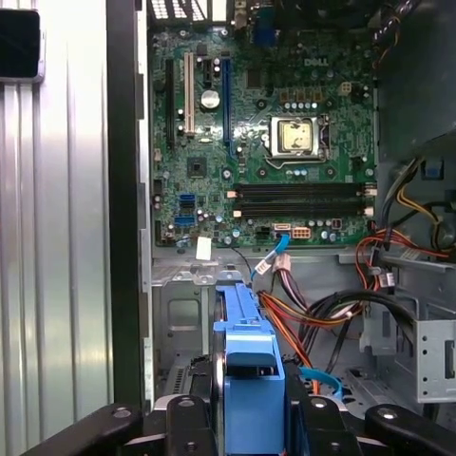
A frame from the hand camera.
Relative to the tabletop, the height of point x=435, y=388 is 15.6 cm.
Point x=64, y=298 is 0.0 cm above the tabletop.
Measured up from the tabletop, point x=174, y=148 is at 1.6 cm.
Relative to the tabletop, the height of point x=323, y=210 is 1.7 cm.
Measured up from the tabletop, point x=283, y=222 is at 1.7 cm.
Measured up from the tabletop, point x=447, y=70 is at 13.4 cm.
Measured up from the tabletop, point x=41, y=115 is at 0.0 cm.
